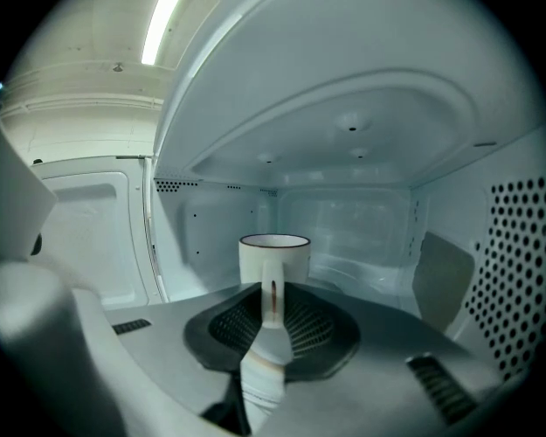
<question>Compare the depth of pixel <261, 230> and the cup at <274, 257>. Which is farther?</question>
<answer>I think pixel <261, 230>.</answer>
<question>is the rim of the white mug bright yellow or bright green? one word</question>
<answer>Dark</answer>
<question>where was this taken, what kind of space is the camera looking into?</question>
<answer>It's looking into a white appliance cavity, likely a microwave, with its door open.</answer>
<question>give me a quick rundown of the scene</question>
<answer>A white mug with a dark rim sits inside an open, pale appliance cavity with perforated vent panels on the walls. Dark gripper fingers are in front of it, around the handle side. A bright ceiling light is visible at the upper left.</answer>
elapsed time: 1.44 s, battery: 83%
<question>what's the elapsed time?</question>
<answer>1.44 s</answer>
